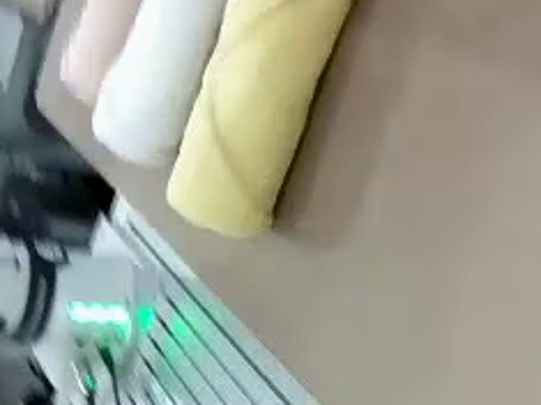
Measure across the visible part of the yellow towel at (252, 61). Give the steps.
Real span ≈ 7.0 cm
Edges: (215, 50), (316, 82)
Span in the image = √((316 − 215)² + (82 − 50)²) = 106 px
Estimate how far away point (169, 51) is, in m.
0.66
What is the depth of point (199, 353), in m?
0.94
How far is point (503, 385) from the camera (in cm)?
39.4
